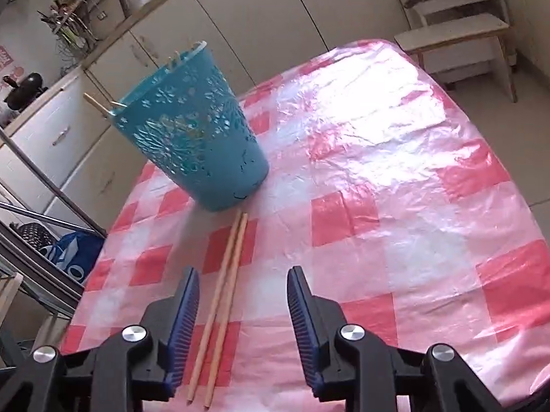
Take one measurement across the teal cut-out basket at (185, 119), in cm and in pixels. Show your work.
Real size ≈ 10.6 cm
Edge pixels: (153, 162), (241, 109)
Size in the image = sqrt((241 - 153)^2 + (162 - 109)^2) = 103 px
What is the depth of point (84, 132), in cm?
134.9
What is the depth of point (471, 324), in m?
0.124
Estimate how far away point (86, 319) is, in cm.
33.4
